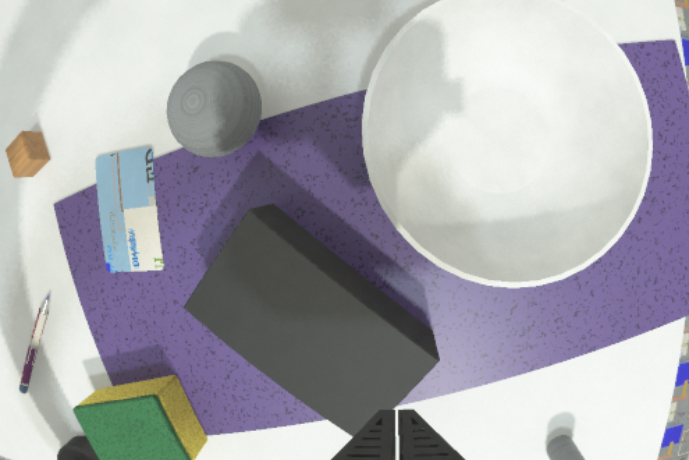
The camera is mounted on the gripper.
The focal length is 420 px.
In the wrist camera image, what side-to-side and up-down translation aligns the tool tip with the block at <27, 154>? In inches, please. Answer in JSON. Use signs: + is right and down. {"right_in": -11, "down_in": -5}
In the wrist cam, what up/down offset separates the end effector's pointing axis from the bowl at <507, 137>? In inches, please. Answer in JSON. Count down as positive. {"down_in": -5}
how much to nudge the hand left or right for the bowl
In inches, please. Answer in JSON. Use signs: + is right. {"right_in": 3}
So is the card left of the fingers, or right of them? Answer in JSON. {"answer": "left"}
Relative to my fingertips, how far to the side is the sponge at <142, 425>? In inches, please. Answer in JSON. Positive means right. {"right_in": -7}
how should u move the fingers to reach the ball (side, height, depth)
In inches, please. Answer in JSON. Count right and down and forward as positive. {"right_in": -4, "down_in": -5, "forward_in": 3}
